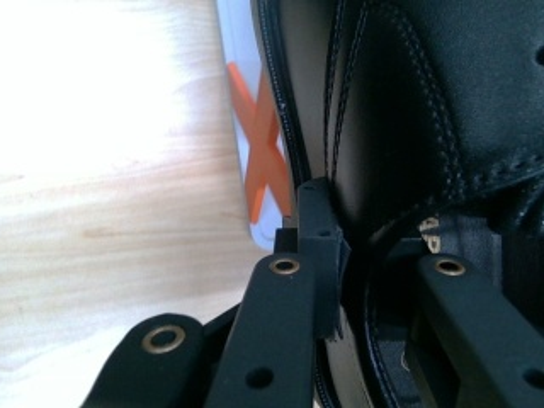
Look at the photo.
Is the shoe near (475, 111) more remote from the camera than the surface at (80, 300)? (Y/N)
N
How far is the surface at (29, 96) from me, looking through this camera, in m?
The depth is 0.306 m.
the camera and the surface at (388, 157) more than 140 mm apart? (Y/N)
N
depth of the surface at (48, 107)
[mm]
310 mm or so.
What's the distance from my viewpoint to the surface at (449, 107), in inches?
Maybe 2.6 in.
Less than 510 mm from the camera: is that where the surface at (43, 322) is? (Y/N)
Y
